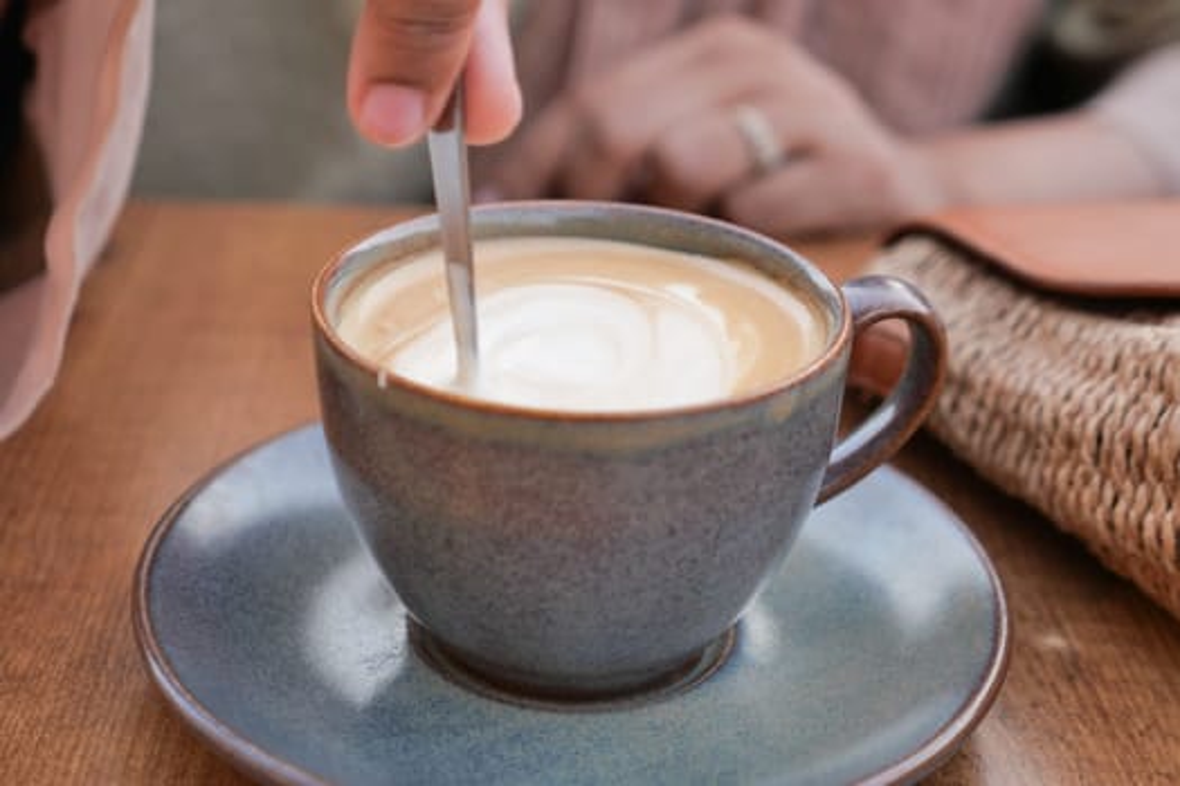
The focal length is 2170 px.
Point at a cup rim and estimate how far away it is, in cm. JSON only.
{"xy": [574, 416], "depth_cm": 33.7}
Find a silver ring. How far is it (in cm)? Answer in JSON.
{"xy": [758, 138], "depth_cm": 64.5}
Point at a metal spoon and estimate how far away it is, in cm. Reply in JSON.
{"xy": [457, 227], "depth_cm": 37.9}
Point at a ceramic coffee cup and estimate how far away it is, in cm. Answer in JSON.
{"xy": [601, 486], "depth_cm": 34.3}
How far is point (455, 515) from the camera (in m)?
0.351
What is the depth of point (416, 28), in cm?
35.0
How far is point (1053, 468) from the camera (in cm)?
43.5
